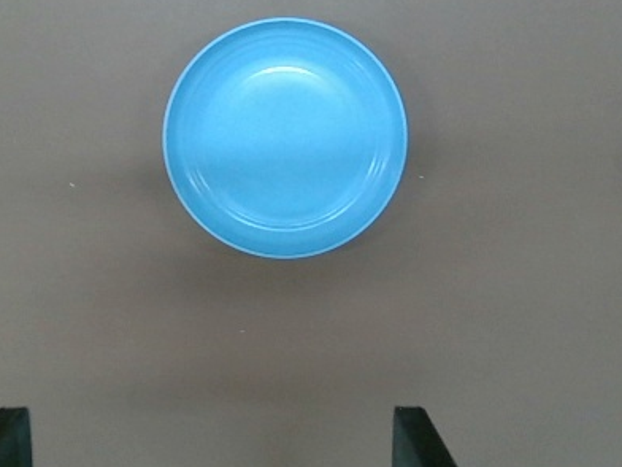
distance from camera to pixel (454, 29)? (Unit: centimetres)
Approximately 49.8 centimetres
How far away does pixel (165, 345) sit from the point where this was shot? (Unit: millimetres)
Approximately 567 millimetres
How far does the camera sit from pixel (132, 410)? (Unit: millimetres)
Approximately 586 millimetres
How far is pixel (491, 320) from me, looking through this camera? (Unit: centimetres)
Approximately 57.8 centimetres
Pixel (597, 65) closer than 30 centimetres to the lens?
No
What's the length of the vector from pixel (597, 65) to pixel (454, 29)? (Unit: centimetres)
Approximately 12.1 centimetres
